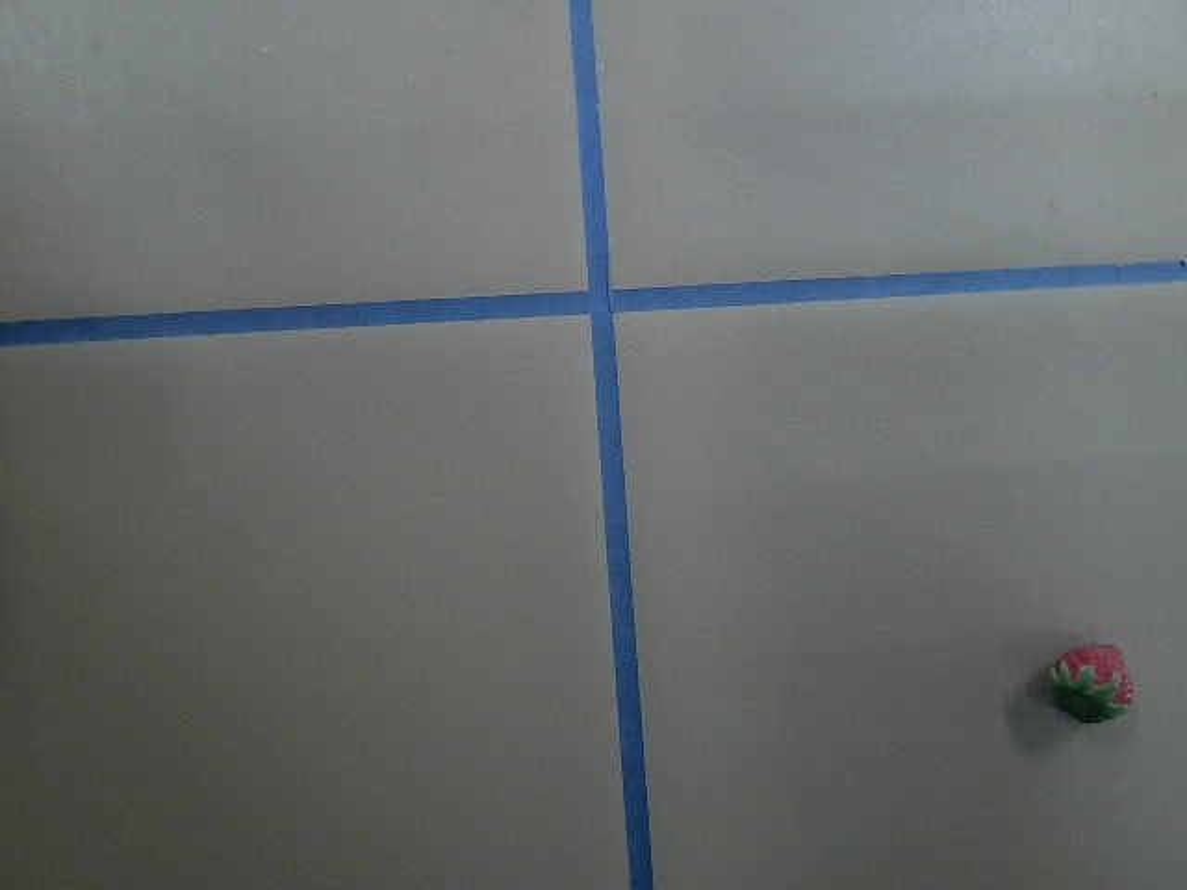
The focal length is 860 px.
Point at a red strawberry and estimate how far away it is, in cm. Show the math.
Pixel: (1089, 675)
Edge pixels: (1089, 645), (1095, 722)
Size in the image = sqrt((1095 - 1089)^2 + (722 - 645)^2) = 77 px
Real size ≈ 3.1 cm
Distance = focal length * real size / size in the image = 860 * 3.1 / 77 = 34.6 cm
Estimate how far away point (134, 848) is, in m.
0.35
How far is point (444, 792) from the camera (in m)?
0.35
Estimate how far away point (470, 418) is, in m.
0.36
